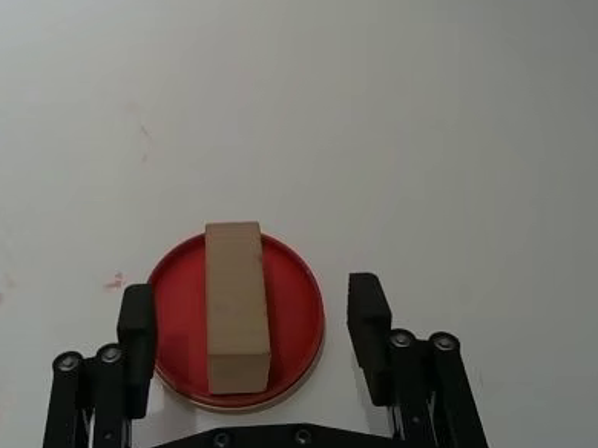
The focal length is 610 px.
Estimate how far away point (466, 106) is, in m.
0.29
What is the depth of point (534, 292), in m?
0.23
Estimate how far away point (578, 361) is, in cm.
21.0
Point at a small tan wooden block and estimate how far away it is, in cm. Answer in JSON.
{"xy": [239, 349], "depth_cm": 17.7}
